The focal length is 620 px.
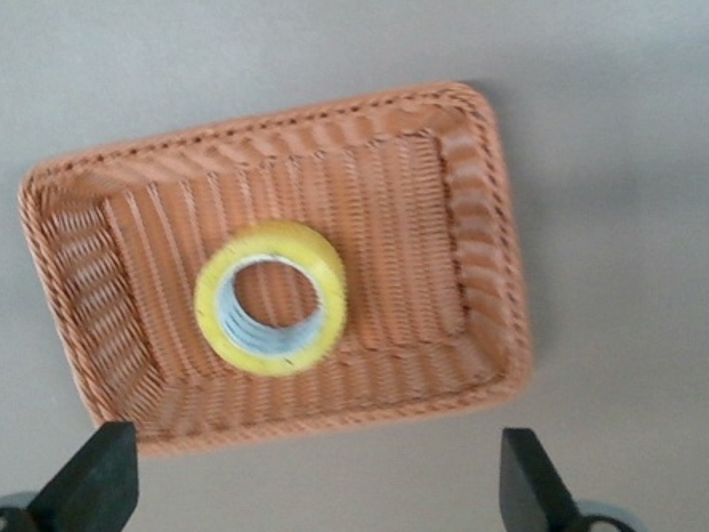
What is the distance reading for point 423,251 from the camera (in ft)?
1.647

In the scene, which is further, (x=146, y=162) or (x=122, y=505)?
(x=146, y=162)

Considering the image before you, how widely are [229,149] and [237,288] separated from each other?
0.412 feet

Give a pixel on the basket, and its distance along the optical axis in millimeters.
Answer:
(483,237), 460 millimeters

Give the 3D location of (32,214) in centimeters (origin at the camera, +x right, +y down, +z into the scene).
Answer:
(-23.1, -3.7, 44.2)

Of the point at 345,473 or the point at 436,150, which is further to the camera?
the point at 345,473

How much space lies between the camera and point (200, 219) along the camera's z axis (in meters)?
0.500

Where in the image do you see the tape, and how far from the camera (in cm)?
[209, 301], 46.6 cm

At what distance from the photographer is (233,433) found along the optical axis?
0.498 m

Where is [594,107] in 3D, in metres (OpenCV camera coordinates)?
(0.185, -0.122, 0.466)

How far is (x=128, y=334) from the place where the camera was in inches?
20.48

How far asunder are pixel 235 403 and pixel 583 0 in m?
0.417

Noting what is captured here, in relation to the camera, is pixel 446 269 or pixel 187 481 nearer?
pixel 446 269

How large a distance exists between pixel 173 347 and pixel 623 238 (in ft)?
1.270

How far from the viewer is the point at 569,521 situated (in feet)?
0.377

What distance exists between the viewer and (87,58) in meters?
0.467

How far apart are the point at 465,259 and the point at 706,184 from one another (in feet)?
0.654

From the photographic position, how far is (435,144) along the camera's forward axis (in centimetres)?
47.3

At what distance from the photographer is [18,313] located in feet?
1.749
